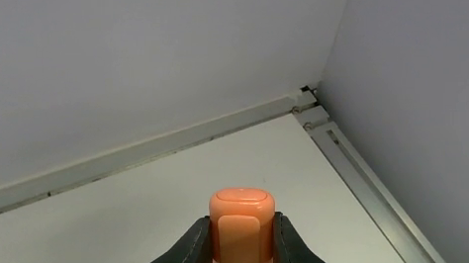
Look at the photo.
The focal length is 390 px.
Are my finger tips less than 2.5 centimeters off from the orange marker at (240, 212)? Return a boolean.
True
